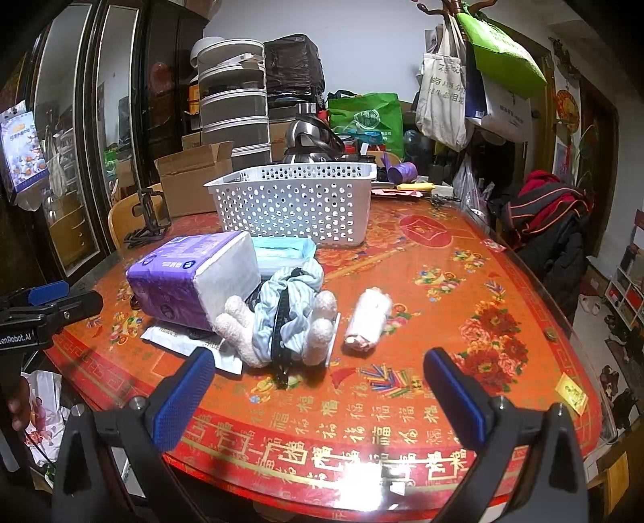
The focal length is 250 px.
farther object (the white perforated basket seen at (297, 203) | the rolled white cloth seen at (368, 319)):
the white perforated basket
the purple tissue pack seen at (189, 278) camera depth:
7.2 in
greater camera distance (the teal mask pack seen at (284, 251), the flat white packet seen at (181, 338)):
the teal mask pack
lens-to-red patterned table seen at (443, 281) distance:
12.9 in
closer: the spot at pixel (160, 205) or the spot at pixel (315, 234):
the spot at pixel (315, 234)
